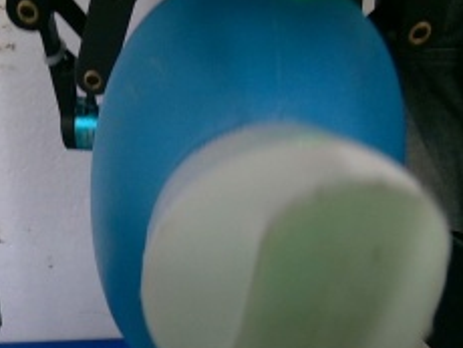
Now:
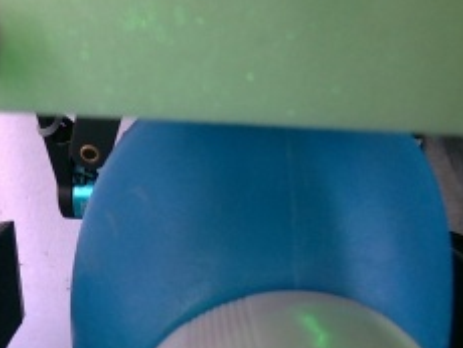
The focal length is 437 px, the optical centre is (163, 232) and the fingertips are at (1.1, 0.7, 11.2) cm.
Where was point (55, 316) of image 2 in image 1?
[38, 296]
